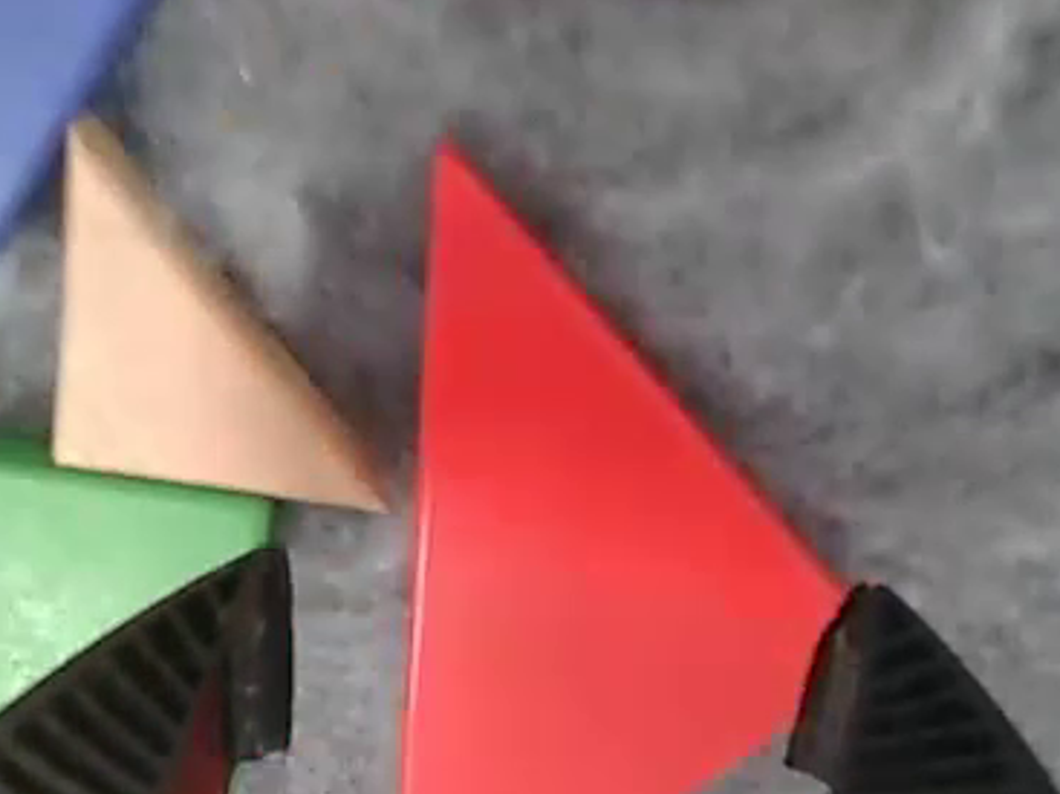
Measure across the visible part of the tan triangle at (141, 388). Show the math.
Actual size: about 2.5 cm
Opposite edges: (56, 458), (242, 307)
Size in the image = sqrt((242 - 56)^2 + (458 - 307)^2) = 240 px
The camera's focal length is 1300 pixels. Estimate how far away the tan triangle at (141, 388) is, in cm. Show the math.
Distance from the camera = focal length * actual size / size in the image = 1300 * 2.5 / 240 = 13.5 cm
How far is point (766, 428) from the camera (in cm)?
13.5
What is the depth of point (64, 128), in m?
0.123
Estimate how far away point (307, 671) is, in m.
0.148
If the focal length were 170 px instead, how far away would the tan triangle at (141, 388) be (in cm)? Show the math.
Distance from the camera = focal length * actual size / size in the image = 170 * 2.5 / 240 = 1.8 cm
